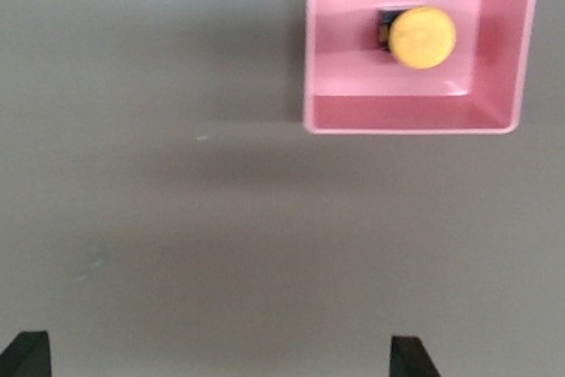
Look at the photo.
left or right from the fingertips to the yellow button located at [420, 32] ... right
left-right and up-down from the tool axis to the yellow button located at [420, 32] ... right by 110 millimeters; up by 103 millimeters
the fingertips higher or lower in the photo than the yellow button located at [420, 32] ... lower
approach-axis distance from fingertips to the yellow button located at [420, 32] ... 205 millimeters
